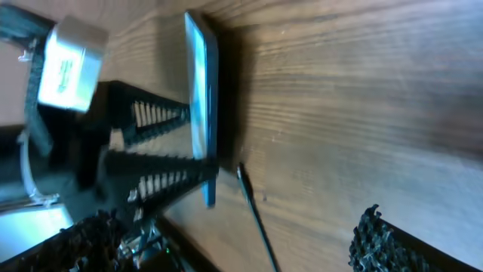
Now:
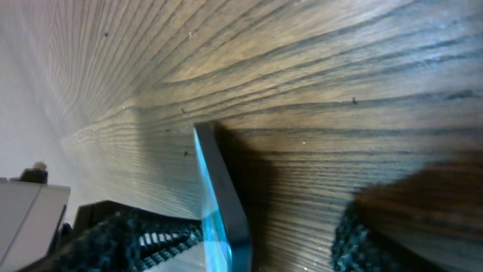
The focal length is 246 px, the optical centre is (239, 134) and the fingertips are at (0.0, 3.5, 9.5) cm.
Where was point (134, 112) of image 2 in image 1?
[155, 23]
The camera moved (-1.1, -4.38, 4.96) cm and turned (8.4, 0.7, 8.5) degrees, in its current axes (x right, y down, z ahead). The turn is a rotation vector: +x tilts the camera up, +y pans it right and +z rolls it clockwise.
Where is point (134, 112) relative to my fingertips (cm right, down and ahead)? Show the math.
Match in image 1: (155, 23)
Lens distortion: small
With the camera's turn undone = (155, 23) rotated by (-8.4, -0.7, -8.5) degrees = (144, 76)
Disparity in y = 76 - 112 = -36 px
Pixels from centre = 76 - 134 = -58 px
Depth = (focal length * move down - pixels from centre * move ahead) / disparity = (246 * (-4.38) - (-58) * 4.96) / (-36) = (-1077.48 - (-287.68)) / (-36) = -789.8 / (-36) = 21.9 cm
Right of the camera = (x - centre x) * depth / focal length = (134 - 239) * 21.9 / 246 = -9.3 cm
Down from the camera = (y - centre y) * depth / focal length = (112 - 134) * 21.9 / 246 = -2.0 cm
Offset = (right, down, depth) - fingertips = (-9.3, -2.0, 21.9) - (0.0, 3.5, 9.5) = (-9.3, -5.5, 12.4) cm
Between the fingers? no
